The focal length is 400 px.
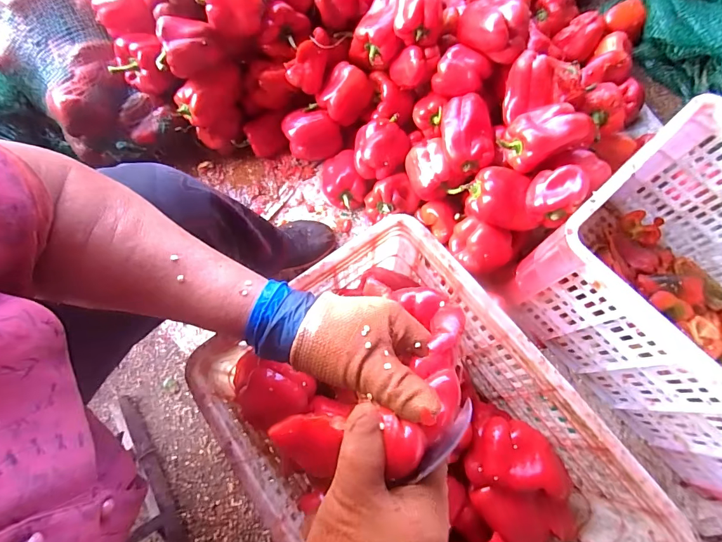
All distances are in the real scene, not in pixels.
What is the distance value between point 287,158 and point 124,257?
0.645 metres

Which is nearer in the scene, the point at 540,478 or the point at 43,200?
the point at 43,200

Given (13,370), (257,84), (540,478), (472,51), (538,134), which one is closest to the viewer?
(13,370)

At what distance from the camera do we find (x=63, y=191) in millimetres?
269

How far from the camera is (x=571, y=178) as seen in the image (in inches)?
23.34

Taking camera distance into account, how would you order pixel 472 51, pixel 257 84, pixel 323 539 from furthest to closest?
pixel 257 84
pixel 472 51
pixel 323 539

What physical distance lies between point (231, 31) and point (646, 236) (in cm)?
88.9

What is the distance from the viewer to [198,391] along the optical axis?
472 mm

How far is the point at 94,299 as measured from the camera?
29.3 centimetres

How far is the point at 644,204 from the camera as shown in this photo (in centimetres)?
79.2

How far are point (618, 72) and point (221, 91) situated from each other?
0.838m

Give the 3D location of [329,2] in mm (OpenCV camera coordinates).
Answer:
(-58, -499, 748)

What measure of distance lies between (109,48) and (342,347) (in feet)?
2.577

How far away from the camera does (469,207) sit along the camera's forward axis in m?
0.689

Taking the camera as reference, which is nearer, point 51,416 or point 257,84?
point 51,416

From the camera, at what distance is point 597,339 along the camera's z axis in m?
0.630

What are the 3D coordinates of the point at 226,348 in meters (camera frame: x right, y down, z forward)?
(-0.171, 0.098, 0.511)

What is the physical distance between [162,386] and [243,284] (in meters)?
0.571

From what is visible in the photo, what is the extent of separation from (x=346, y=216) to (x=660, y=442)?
2.254ft

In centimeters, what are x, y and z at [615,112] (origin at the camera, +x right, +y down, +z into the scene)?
(46.0, -28.7, 72.8)

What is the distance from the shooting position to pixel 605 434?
45.3 cm

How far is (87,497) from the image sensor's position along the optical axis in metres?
0.242

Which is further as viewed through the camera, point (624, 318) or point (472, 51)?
point (472, 51)
